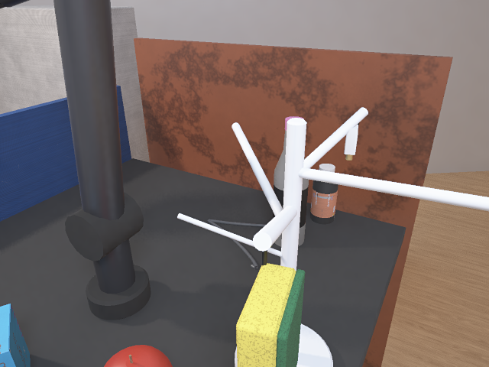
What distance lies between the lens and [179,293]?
58.0 cm

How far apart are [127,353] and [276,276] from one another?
0.766 ft

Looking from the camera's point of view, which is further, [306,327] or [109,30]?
[306,327]

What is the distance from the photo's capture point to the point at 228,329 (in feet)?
1.694

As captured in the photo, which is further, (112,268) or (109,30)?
(112,268)

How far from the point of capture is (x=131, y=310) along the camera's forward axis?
0.532 m

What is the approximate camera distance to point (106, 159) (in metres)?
0.438

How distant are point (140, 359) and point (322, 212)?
453 mm

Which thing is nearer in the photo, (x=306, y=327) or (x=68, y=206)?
(x=306, y=327)

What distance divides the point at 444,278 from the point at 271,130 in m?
1.599

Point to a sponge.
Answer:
(271, 319)

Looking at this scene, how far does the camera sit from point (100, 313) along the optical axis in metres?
0.525

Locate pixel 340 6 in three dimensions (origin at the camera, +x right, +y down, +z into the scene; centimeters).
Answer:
(63.4, -117.0, 249.2)

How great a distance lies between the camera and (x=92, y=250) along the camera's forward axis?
0.483 metres

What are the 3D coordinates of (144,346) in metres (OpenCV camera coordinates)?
(-0.109, 0.178, 0.410)

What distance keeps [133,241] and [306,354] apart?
1.257 feet

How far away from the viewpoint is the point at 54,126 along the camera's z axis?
33.36 inches

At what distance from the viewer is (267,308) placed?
23.0 cm
